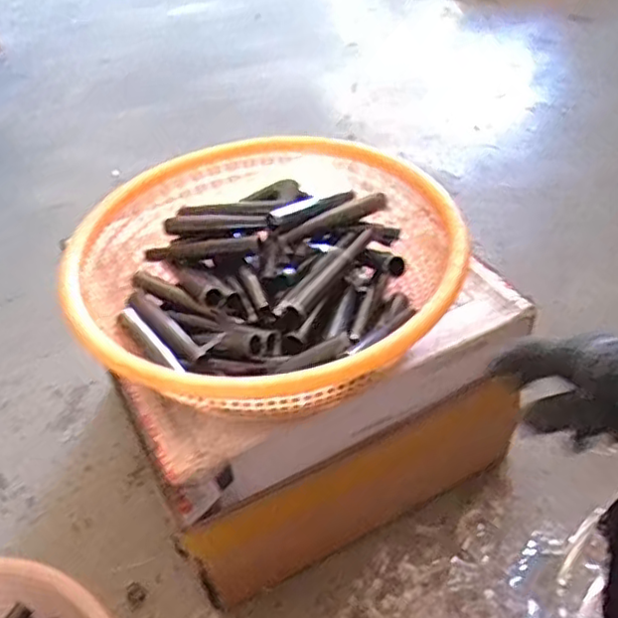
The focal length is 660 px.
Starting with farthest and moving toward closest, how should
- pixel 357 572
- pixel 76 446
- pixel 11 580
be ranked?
pixel 76 446, pixel 357 572, pixel 11 580

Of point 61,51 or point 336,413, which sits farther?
point 61,51

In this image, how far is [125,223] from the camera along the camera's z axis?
77.4 cm

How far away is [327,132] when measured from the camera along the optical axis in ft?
5.49

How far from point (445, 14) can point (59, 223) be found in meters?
1.40

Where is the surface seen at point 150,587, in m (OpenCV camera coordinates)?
(-0.202, 0.356, 0.842)

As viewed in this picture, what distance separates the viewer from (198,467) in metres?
0.63

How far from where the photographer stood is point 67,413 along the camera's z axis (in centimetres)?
104.5

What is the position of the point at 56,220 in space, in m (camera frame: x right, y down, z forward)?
(-0.521, -0.183, 1.358)

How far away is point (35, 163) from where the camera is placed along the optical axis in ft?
5.09

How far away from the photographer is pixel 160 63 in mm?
2050

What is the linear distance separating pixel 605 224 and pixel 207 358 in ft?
3.05

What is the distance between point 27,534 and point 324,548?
1.368 feet

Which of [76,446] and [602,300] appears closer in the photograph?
[76,446]

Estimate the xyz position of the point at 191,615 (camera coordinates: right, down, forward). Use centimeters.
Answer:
(-14.4, 37.6, 80.9)

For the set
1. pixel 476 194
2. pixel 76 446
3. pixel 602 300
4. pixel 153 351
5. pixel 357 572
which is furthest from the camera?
pixel 476 194

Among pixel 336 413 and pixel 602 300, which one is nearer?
pixel 336 413

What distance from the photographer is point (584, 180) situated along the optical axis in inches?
56.12

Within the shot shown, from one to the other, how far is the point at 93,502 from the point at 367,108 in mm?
1175

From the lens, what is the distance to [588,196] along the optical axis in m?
1.41

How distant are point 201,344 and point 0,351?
67.2cm

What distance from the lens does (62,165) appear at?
1544 millimetres

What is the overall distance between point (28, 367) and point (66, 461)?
0.736 ft
